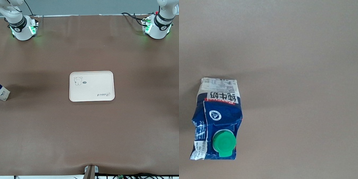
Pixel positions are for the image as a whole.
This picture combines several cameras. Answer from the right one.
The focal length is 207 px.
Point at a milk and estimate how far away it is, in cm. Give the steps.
Pixel: (218, 128)
Endpoints: (192, 118), (241, 120)
Size in the image = √((241 − 192)² + (120 − 118)²) = 49 px
Actual size ≈ 6.8 cm
Distance = focal length × actual size ÷ size in the image = 207 × 6.8 ÷ 49 = 28.7 cm
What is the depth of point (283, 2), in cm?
39.9
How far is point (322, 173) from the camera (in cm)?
58.6
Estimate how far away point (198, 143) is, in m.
0.277
